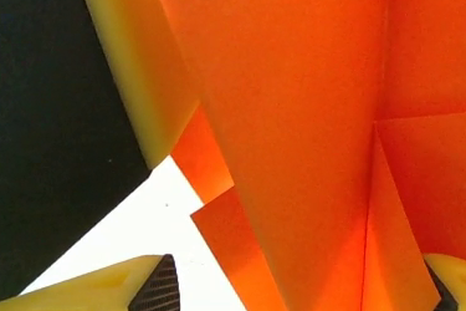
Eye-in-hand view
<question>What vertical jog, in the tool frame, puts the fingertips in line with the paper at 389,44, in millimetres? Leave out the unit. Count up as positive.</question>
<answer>39</answer>
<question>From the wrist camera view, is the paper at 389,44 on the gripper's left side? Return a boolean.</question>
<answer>false</answer>
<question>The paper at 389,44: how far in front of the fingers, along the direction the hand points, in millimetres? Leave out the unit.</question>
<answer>22</answer>
